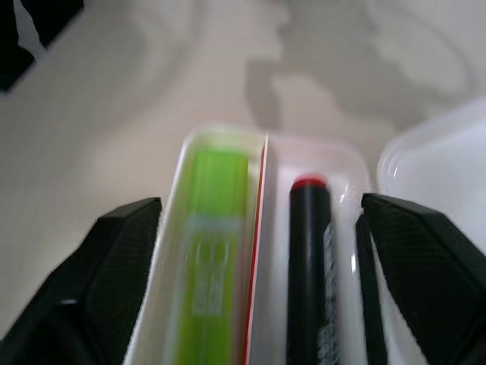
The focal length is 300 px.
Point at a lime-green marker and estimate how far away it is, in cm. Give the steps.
Pixel: (216, 207)
Edges: (185, 256), (236, 260)
Span in pixels = sqrt((236 - 185)^2 + (260 - 256)^2) = 51 px
Physical span: about 2.1 cm
Distance = focal length * physical span / span in pixels = 300 * 2.1 / 51 = 12.4 cm
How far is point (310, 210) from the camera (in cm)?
13.7
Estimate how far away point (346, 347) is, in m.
0.12
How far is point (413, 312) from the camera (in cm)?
7.3
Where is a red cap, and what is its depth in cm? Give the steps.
Pixel: (306, 180)
Edges: (294, 181), (326, 181)
Span in pixels = 326 - 294 = 32 px
Physical span: about 1.6 cm
Distance = focal length * physical span / span in pixels = 300 * 1.6 / 32 = 15.0 cm
